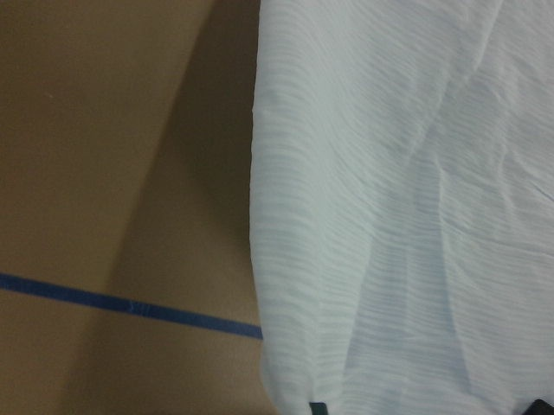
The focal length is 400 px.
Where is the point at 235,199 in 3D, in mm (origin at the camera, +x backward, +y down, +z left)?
(-281, -7, 29)

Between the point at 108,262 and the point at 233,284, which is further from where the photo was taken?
the point at 233,284

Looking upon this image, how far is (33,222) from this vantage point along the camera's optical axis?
0.250 meters

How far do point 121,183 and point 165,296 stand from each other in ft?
0.263

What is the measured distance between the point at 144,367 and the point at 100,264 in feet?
0.238

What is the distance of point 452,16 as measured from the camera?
0.976 feet

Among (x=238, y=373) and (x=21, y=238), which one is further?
(x=238, y=373)

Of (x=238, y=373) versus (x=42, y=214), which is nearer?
(x=42, y=214)

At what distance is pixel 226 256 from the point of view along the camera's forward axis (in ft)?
0.916

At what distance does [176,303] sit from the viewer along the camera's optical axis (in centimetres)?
27.1

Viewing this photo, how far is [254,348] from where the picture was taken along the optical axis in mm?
280

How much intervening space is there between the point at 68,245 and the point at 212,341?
11.2 cm

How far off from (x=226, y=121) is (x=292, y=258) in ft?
0.416

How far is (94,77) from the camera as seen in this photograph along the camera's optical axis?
24.7 centimetres

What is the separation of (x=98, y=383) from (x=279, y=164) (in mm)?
184

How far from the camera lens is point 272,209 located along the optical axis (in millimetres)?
194

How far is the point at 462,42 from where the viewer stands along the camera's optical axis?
0.303m

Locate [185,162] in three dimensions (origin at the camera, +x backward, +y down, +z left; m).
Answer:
(-0.270, -0.032, 0.061)

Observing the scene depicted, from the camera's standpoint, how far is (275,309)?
0.173 metres

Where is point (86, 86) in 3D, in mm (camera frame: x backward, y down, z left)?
(-247, -76, 118)
